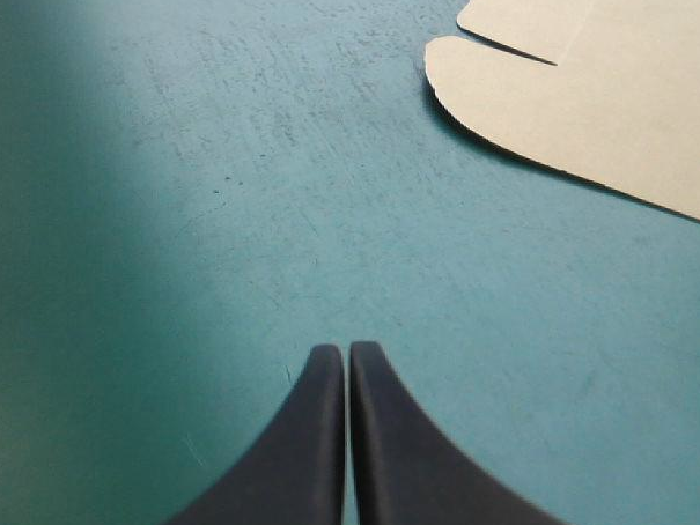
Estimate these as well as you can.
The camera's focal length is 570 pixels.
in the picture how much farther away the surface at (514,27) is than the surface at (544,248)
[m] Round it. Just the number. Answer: 0.14
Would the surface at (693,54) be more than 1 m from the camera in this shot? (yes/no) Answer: No.
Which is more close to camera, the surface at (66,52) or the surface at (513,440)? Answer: surface at (513,440)
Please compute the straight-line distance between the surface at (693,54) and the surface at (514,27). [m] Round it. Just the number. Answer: 0.13
